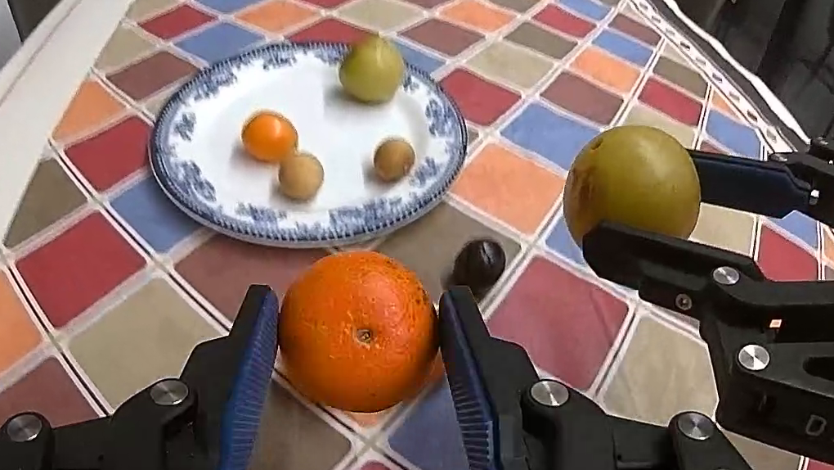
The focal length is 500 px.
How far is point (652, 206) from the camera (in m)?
0.135
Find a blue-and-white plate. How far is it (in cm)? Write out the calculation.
Pixel: (202, 167)
Edge pixels: (151, 141), (466, 148)
Apparent size = √((466 − 151)² + (148 − 141)²) = 315 px
Actual size ≈ 21.3 cm
Depth = focal length × actual size ÷ apparent size = 500 × 21.3 ÷ 315 = 33.8 cm
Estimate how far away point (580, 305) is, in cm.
25.3
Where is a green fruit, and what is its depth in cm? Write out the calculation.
Pixel: (370, 71)
Edge pixels: (354, 97), (390, 43)
Apparent size = √((390 − 354)² + (97 − 43)²) = 65 px
Actual size ≈ 4.7 cm
Depth = focal length × actual size ÷ apparent size = 500 × 4.7 ÷ 65 = 36.2 cm
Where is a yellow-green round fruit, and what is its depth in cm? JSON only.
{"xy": [634, 174], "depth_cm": 13.8}
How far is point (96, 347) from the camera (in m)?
0.222
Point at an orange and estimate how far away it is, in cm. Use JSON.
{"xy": [356, 323], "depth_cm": 11.1}
